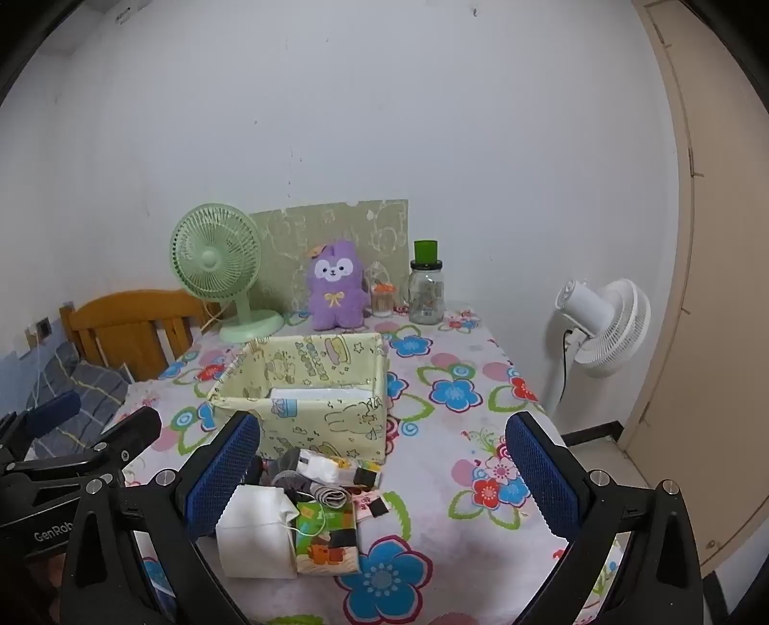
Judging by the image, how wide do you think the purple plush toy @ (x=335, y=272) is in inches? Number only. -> 4.9
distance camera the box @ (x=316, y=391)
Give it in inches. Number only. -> 17.0
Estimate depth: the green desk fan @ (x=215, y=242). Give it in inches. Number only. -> 19.9
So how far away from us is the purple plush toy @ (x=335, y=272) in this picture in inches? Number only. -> 26.3
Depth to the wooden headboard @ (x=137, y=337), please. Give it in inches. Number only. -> 31.1
